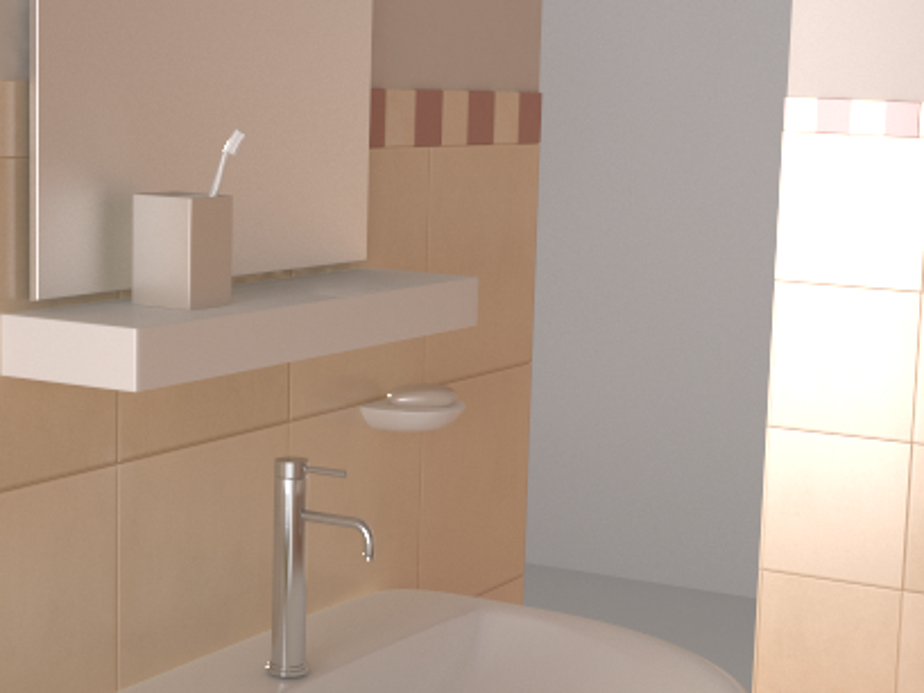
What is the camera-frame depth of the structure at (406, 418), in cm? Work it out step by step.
Edge pixels: (361, 413), (461, 413)
True size across the line of sight ≈ 10.6 cm
Apparent size = 461 - 361 = 100 px
Focal length ≈ 2010 px
Depth = focal length · true size / apparent size = 2010 · 10.6 / 100 = 213.1 cm
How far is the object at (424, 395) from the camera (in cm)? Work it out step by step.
Edge pixels: (387, 399), (457, 396)
True size across the line of sight ≈ 7.5 cm
Apparent size = √((457 - 387)² + (399 - 396)²) = 70 px
Depth = focal length · true size / apparent size = 2010 · 7.5 / 70 = 215.4 cm
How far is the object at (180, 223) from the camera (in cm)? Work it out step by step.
Edge pixels: (237, 128), (223, 305)
True size across the line of sight ≈ 14.8 cm
Apparent size = √((237 - 223)² + (305 - 128)²) = 178 px
Depth = focal length · true size / apparent size = 2010 · 14.8 / 178 = 167.1 cm
